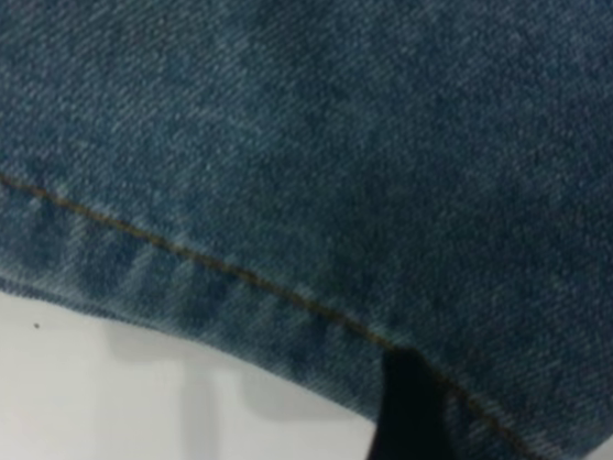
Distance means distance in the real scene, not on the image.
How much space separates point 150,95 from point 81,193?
0.020m

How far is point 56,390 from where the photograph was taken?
146mm

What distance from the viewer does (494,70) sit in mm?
112

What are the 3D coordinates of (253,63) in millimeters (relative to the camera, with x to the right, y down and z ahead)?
(-9, -28, 113)

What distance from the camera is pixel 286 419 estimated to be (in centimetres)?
14.9

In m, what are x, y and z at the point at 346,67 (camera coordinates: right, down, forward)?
(0.007, -0.027, 0.113)

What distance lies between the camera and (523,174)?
4.44 inches

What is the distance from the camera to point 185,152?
0.373ft

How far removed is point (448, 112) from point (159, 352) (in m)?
0.077

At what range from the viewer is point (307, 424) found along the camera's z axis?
149 millimetres

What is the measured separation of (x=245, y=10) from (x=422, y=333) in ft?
0.201

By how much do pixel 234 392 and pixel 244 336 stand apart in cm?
3.4

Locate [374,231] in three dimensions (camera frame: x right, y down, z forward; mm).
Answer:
(12, 0, 115)

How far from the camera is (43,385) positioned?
146 mm

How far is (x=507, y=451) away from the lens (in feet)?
0.359

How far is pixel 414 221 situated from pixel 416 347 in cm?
2.1

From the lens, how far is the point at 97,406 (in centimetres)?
14.8
